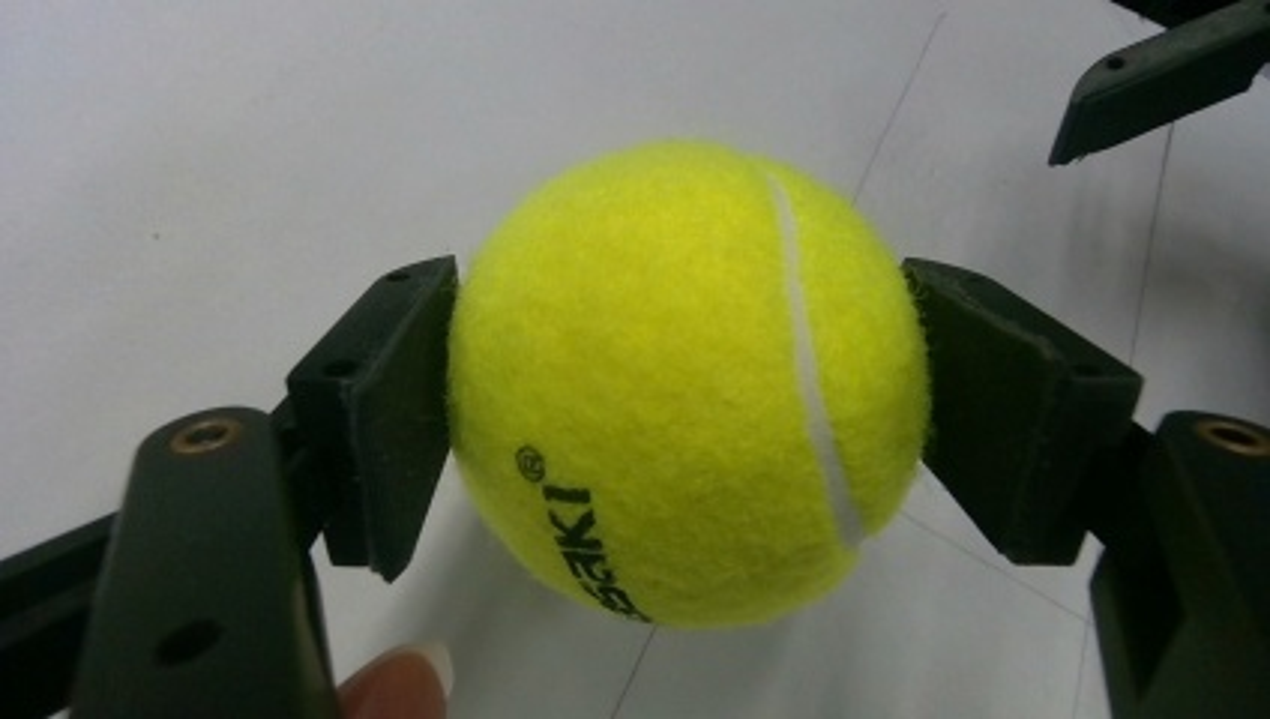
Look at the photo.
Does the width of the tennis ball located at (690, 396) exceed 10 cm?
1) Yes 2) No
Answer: 2
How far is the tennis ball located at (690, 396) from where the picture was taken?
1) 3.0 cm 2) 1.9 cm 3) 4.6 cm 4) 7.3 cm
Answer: 4
